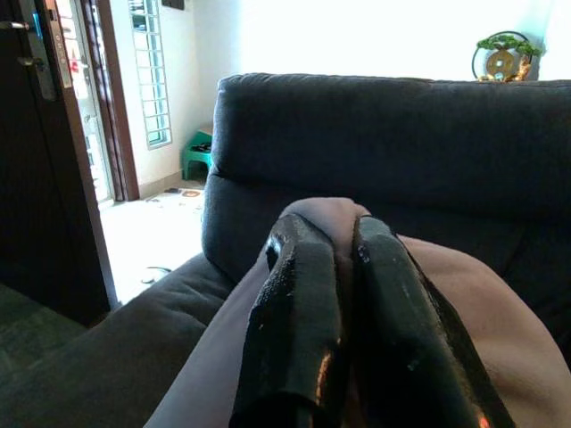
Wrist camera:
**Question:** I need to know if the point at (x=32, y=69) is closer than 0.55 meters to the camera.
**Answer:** No.

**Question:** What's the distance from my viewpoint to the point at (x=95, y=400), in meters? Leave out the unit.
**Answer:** 0.436

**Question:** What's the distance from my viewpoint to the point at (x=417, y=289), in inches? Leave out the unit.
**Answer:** 2.4

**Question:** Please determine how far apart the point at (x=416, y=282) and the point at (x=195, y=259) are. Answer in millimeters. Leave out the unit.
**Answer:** 724

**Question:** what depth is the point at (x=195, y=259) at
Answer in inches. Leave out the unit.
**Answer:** 29.6

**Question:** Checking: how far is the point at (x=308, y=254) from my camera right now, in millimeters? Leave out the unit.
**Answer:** 67

